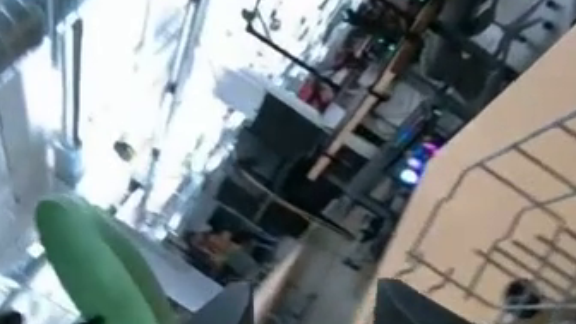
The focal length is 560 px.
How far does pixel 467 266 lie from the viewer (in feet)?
2.860

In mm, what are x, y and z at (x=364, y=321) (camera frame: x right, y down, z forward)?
(164, 345, 1188)

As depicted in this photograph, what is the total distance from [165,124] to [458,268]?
4459mm

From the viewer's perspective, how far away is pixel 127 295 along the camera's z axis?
0.656 m

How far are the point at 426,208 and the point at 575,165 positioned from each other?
1.869 feet

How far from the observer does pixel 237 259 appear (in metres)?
5.154

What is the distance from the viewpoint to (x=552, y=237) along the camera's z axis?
26.79 inches

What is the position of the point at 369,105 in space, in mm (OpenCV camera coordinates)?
(483, -333, 3413)

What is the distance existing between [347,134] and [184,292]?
1698 millimetres

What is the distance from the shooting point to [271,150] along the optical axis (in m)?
4.253

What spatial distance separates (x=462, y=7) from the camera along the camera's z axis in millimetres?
3854

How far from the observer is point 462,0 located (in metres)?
3.857

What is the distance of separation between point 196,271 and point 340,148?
190.1 cm

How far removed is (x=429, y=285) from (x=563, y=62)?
48.6 centimetres

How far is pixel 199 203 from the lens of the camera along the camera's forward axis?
5142mm

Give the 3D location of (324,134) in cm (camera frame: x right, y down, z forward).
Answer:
(25.9, -19.1, 405.9)

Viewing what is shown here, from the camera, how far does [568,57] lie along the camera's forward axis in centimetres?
105.2

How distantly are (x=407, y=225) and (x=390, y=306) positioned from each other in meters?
1.294
